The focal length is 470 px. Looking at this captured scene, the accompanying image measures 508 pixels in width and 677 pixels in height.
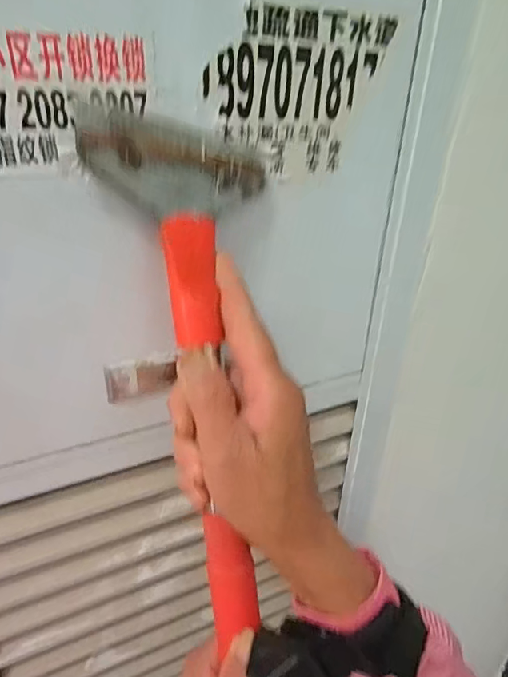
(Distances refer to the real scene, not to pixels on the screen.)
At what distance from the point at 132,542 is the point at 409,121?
0.33 meters

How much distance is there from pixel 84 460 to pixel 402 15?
1.018ft

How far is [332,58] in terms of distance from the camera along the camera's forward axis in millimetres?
283

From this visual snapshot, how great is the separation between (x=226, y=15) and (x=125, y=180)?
0.284 feet

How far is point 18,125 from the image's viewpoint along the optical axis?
0.697 feet

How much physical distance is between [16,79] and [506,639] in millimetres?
1116

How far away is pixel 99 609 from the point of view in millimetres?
327

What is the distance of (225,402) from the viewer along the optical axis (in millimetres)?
231

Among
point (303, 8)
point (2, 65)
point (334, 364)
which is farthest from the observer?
point (334, 364)

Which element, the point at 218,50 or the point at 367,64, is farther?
the point at 367,64

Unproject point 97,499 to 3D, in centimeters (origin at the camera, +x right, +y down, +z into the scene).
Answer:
(-10.8, 11.1, 29.8)

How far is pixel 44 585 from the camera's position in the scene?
297 mm

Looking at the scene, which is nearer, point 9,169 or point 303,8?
point 9,169

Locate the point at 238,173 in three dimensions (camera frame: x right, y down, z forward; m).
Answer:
(-0.010, -0.080, 0.267)

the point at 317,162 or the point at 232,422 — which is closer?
the point at 232,422

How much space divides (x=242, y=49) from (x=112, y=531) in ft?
0.96

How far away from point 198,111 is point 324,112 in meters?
0.08

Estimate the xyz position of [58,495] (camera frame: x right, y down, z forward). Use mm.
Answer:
(-128, 105, 285)

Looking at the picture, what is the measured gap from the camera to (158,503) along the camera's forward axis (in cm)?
31.9

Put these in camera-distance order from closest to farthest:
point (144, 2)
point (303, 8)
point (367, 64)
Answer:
1. point (144, 2)
2. point (303, 8)
3. point (367, 64)

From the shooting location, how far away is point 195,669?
26.5 cm

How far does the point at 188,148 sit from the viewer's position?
251 mm

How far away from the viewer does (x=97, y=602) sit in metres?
0.32
